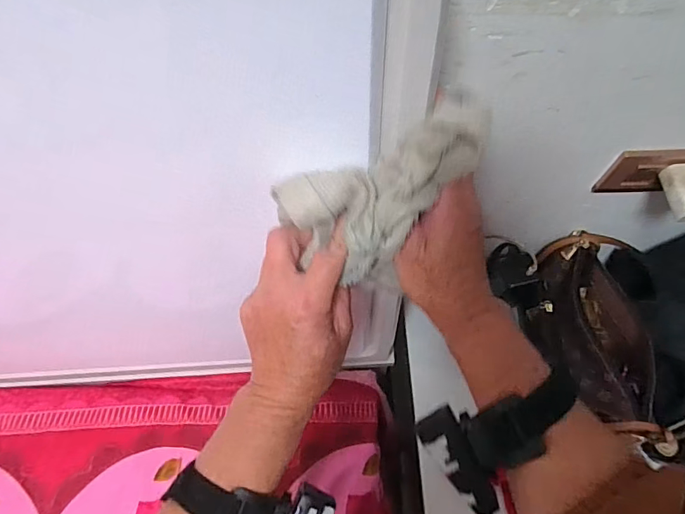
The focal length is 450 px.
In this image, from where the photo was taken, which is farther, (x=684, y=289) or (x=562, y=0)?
(x=684, y=289)

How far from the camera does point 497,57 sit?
34.2 cm

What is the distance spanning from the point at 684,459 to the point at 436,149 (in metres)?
0.651

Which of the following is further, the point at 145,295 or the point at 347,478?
the point at 145,295

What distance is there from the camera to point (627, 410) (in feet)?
1.766

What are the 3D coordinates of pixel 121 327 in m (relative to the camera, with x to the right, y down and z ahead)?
(-0.369, 0.115, 0.796)

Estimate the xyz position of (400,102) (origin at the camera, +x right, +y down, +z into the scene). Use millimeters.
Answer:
(35, -94, 265)

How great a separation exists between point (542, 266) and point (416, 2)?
0.531 metres

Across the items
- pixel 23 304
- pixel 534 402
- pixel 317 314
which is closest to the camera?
pixel 534 402

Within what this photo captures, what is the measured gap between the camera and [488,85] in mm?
366

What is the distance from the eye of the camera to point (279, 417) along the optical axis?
0.331 m

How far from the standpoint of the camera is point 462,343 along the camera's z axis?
0.996 ft

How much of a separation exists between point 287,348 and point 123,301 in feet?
1.909

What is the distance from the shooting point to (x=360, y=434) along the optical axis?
64.0 cm

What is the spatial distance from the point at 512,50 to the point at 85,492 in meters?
0.690

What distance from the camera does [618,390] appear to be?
21.16 inches

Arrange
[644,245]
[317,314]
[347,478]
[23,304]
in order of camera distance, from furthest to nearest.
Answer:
[23,304] → [644,245] → [347,478] → [317,314]

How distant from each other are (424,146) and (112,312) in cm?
70.3

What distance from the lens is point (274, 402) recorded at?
0.332 metres

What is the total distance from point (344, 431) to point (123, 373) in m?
0.323

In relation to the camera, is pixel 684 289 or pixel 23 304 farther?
pixel 23 304

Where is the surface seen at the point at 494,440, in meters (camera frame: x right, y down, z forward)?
(0.100, 0.118, 0.300)

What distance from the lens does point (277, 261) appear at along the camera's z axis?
13.06 inches
